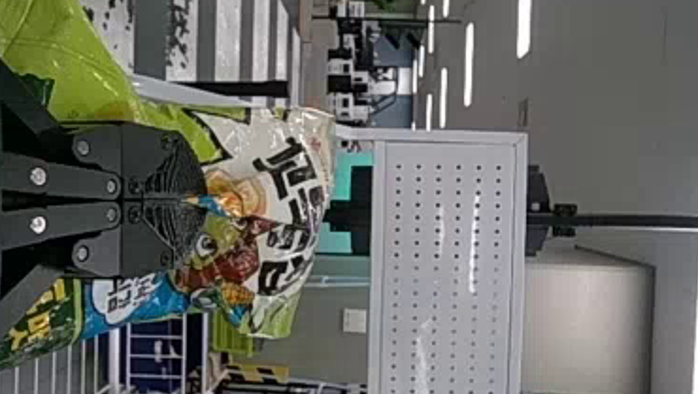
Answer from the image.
What's the 3D distance the surface at x=538, y=223 to the surface at x=617, y=36? Report lengths in metres. Digits only.
1.6

which is nearer, the surface at x=668, y=279 or the surface at x=617, y=36
surface at x=668, y=279

Which of the surface at x=538, y=223 and the surface at x=498, y=197 is the camera farther from?
surface at x=538, y=223

Need to know if the surface at x=636, y=180 is further from the camera than the surface at x=693, y=278.
Yes.

Give me the range from the camera to the surface at x=670, y=219. Report lengths in metres. Digits only.
1.1

